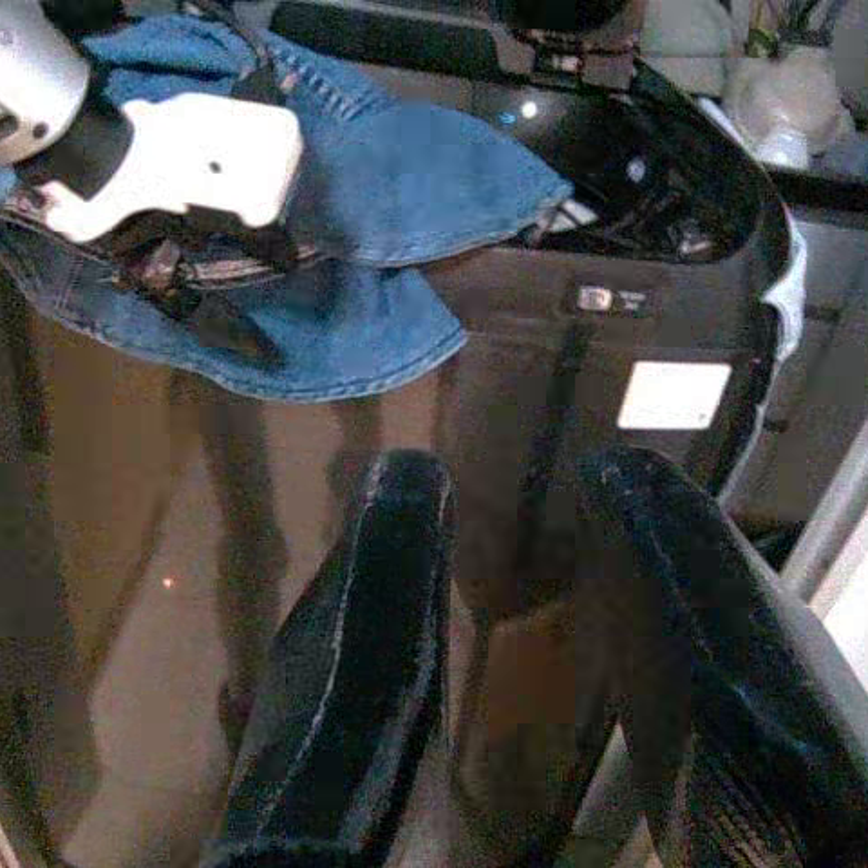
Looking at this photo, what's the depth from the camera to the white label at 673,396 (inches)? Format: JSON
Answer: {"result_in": 17.1}
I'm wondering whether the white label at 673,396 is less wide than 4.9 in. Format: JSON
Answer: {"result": true}
